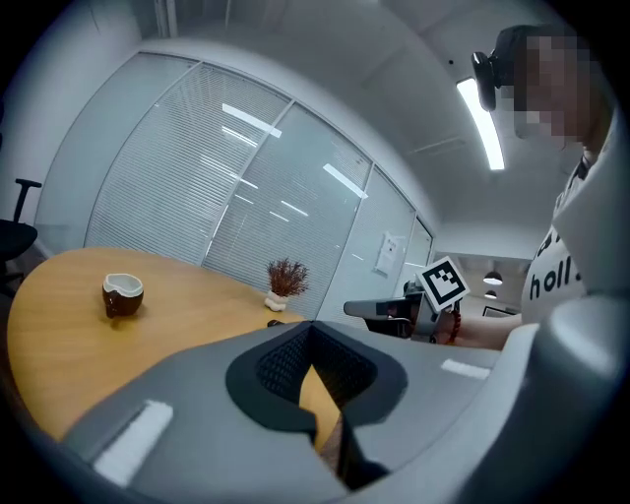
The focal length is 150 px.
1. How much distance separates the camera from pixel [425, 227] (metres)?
Pixel [425, 227] appears at a camera distance of 2.16 metres.
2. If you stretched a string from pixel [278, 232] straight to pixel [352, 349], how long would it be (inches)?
The straight-line distance between pixel [278, 232] and pixel [352, 349] is 43 inches.
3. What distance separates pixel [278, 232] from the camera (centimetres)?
The depth of pixel [278, 232] is 110 centimetres.
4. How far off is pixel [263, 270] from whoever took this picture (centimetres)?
From the lens, pixel [263, 270] is about 107 centimetres away.
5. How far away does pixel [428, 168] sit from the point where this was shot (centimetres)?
Measured from the camera, pixel [428, 168] is 203 centimetres away.
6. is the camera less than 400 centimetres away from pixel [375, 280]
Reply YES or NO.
YES
